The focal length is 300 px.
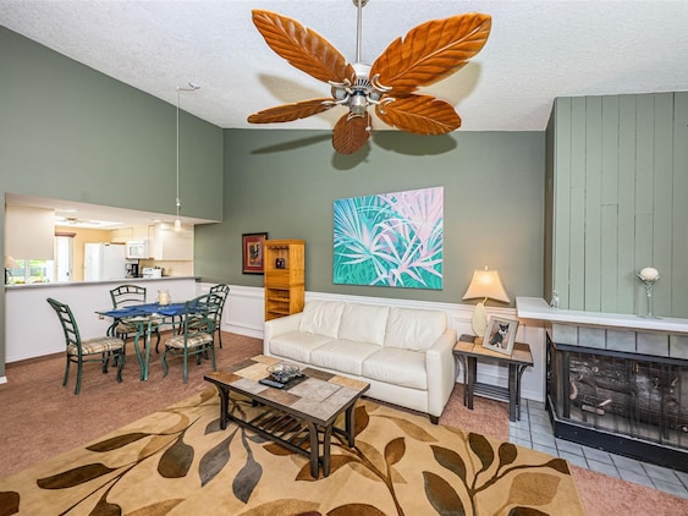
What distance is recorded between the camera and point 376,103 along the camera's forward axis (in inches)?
68.4

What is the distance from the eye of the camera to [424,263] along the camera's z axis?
11.9 feet

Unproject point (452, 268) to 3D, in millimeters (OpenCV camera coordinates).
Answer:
(1246, 118, 3487)

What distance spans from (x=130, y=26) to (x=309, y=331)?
11.7 feet

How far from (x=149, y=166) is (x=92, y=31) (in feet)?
5.95

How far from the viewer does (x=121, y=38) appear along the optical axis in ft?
9.65

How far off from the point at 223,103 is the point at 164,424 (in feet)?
12.7

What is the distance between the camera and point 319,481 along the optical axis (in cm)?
190

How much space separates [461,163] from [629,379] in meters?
2.43

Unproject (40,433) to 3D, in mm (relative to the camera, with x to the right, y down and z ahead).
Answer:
(-2380, 1375, 2363)

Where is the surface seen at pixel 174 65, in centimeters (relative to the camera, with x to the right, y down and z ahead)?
(-186, -210, 330)

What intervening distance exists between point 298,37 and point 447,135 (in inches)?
102

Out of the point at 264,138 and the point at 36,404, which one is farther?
the point at 264,138

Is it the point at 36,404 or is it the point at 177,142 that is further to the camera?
the point at 177,142

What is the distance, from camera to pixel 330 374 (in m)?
2.51

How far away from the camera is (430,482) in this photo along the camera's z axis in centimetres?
192

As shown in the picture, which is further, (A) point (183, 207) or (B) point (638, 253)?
(A) point (183, 207)

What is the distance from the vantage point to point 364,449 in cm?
222

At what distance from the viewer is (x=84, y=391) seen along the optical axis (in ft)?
10.1

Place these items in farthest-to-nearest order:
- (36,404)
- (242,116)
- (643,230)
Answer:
1. (242,116)
2. (36,404)
3. (643,230)

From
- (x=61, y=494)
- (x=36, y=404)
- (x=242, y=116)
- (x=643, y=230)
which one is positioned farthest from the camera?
(x=242, y=116)

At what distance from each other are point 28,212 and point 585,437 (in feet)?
23.3

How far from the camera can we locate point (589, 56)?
2014 mm
